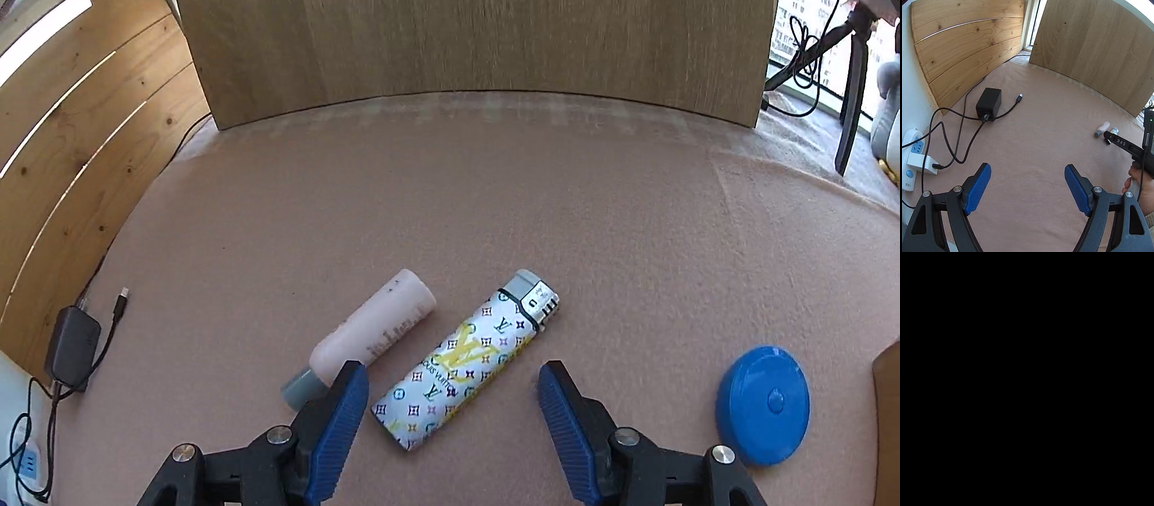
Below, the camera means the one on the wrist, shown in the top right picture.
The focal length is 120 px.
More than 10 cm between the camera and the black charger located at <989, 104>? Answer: yes
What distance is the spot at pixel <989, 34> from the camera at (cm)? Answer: It's roughly 25.7 cm from the lens.
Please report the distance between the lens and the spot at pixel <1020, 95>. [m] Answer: Close to 0.300 m.
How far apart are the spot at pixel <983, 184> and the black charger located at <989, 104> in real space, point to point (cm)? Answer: Estimated: 16.7 cm.
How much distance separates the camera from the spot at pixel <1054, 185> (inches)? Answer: About 7.6 in.
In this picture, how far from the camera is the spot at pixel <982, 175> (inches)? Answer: The depth is 3.5 in.
